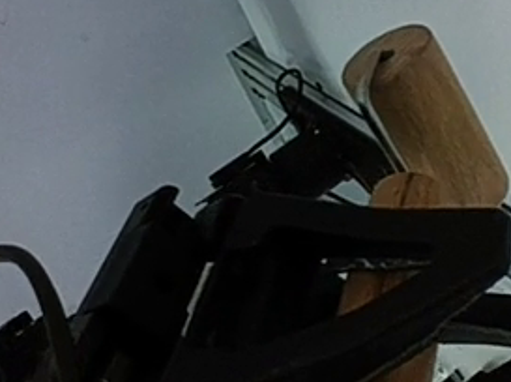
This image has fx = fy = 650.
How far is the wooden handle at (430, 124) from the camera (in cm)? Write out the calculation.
Real size ≈ 2.6 cm
Opposite edges: (393, 146), (470, 103)
Size in the image = √((470 − 393)² + (146 − 103)²) = 88 px
Depth = focal length × real size / size in the image = 650 × 2.6 / 88 = 19.2 cm
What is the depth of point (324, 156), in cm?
61.2
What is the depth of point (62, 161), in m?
0.699
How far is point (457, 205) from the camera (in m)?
0.183
